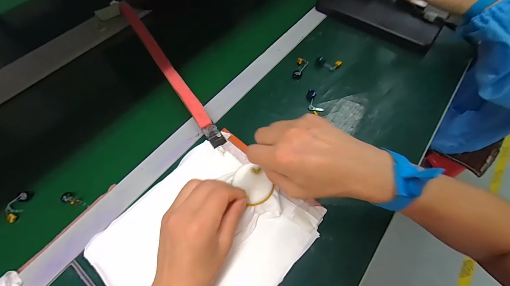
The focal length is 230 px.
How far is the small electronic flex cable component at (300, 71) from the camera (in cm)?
43.7
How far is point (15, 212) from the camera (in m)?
0.332
